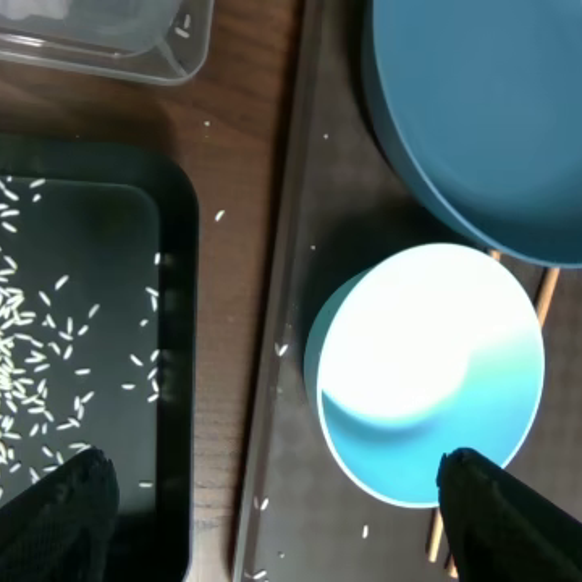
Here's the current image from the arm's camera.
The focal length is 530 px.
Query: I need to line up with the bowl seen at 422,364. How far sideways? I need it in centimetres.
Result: 8.0 right
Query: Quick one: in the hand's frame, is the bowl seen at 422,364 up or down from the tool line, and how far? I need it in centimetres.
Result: 8.6 down
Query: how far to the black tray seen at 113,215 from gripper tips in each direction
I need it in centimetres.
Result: 7.0 left / 0.1 up / 15.1 forward
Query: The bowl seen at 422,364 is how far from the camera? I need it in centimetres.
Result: 28.1
